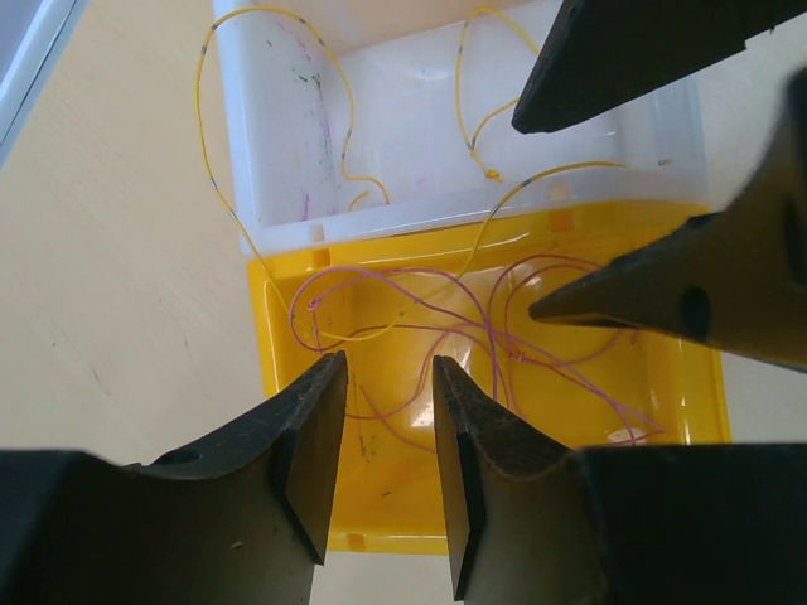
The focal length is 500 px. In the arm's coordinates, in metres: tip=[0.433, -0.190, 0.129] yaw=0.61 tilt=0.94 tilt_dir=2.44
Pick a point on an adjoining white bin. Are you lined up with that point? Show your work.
Adjoining white bin: at (396, 47)
Going straight down, the gripper lands at: (463, 342)
Gap right in the picture ≈ -0.032 m
Gap up in the picture ≈ 0.150 m
Picture right, in the arm's axes = (cos(yaw), sin(yaw)) = (cos(0.61), sin(0.61)) = (0.820, 0.573)
Picture up, in the arm's axes = (-sin(yaw), cos(yaw)) = (-0.573, 0.820)
Move = gap right · picture right + gap up · picture up = -0.032 · (0.820, 0.573) + 0.150 · (-0.573, 0.820) = (-0.112, 0.105) m
New position = tip + move = (0.433, -0.190) + (-0.112, 0.105) = (0.321, -0.085) m
Distance to move = √((-0.112)² + 0.105²) = 0.154 m
Lined up (within 0.02 m)? 0.154 ≥ 0.02, so no
